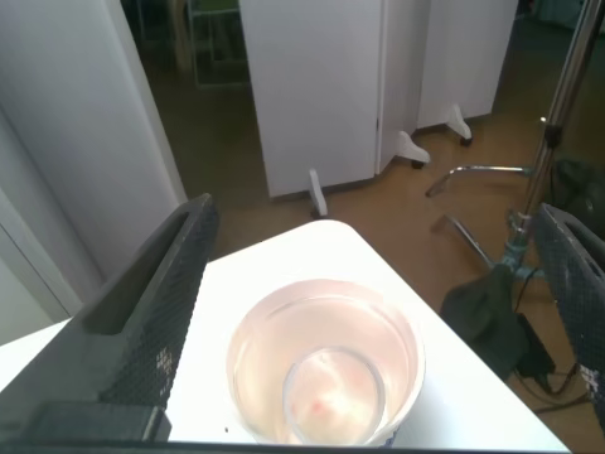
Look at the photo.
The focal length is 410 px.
Next: depth of pixel (226, 24) minus depth of pixel (337, 42). (Unit: cm) Roughly is fine. Don't use digits.
one hundred thirty-one centimetres
Would you say pixel (342, 337) or pixel (407, 206) is farther from the camera?
pixel (407, 206)
How far off is pixel (226, 24) from pixel (29, 305)? (Unit: cm) Roughly is fine. Don't use digits.
two hundred sixteen centimetres
Checking: how far is pixel (270, 56) from my camera right now? (Unit: cm) Roughly is fine. Don't use digits.
one hundred fifteen centimetres
How much distance separates the camera from pixel (29, 305)? (Unit: cm) Roughly is fine. Don't use digits.
seventy-eight centimetres
Let me know the depth of pixel (482, 116). (Unit: cm) Roughly is fine. Don't use digits.
one hundred eighty-six centimetres
